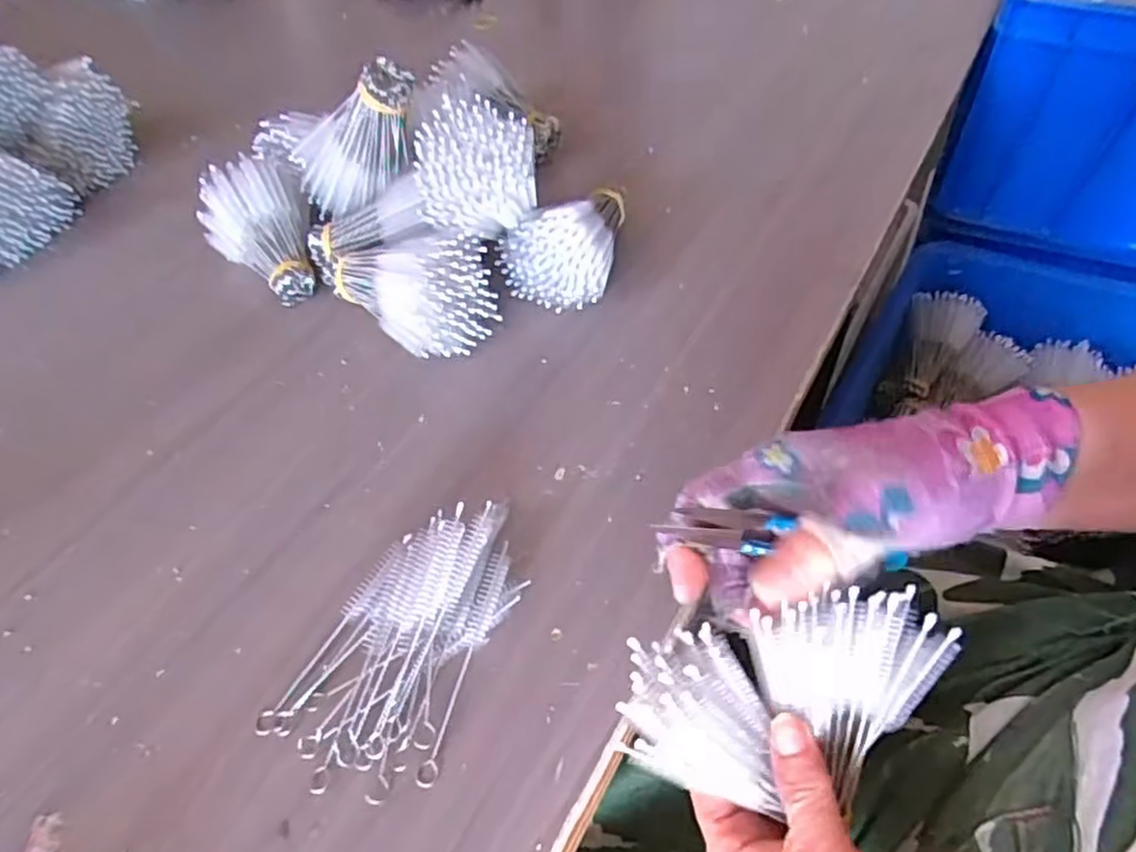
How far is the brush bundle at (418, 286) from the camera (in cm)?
49.0
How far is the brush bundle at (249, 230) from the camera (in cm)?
54.2
